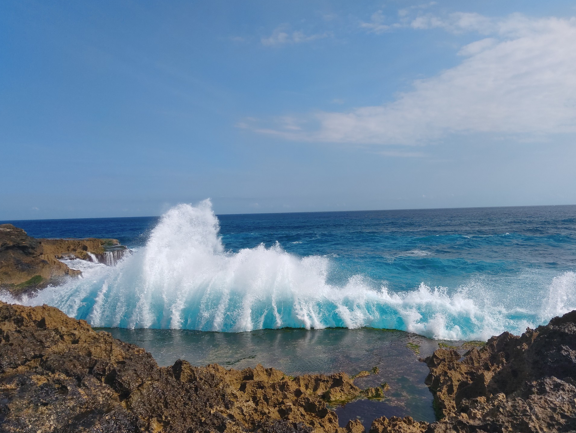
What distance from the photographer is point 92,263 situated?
72.8ft

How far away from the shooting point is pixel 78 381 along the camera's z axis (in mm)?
4779

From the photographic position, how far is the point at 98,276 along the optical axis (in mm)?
14067

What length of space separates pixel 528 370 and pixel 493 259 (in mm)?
15978

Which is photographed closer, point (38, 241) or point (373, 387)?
point (373, 387)

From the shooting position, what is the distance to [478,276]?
15.0 m

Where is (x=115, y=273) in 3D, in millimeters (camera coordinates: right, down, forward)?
(-6980, 2351, 13486)

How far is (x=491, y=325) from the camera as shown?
10.1 metres

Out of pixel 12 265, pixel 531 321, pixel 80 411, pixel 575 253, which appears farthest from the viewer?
pixel 575 253

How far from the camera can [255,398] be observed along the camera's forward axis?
212 inches

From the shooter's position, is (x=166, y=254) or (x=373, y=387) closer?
(x=373, y=387)

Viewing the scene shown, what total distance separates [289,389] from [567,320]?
504 cm

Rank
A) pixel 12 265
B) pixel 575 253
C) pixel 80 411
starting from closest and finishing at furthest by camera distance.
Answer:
1. pixel 80 411
2. pixel 12 265
3. pixel 575 253

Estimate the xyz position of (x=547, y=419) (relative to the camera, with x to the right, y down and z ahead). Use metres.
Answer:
(2.85, 2.23, 3.53)

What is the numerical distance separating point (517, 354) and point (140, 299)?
38.3 feet

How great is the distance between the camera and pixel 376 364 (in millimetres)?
7816

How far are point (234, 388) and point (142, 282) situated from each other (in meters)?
8.88

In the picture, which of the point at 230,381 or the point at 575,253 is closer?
the point at 230,381

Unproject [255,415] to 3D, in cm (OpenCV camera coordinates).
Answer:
(-46, 284, 468)

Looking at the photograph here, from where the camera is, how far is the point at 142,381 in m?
4.87

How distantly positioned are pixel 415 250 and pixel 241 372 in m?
20.1

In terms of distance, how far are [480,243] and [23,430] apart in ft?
95.5

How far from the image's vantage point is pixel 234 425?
428 cm
